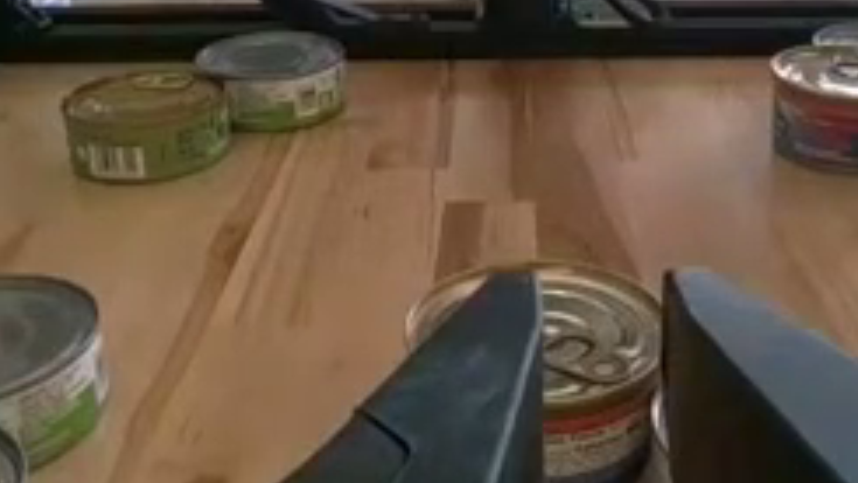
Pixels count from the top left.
Is the gold-lidded tin @ (148, 117) under 8 inches across?
Answer: yes
Which direction must the gold-lidded tin @ (148, 117) be moved, horizontally, to be centred in the photograph?
Answer: right
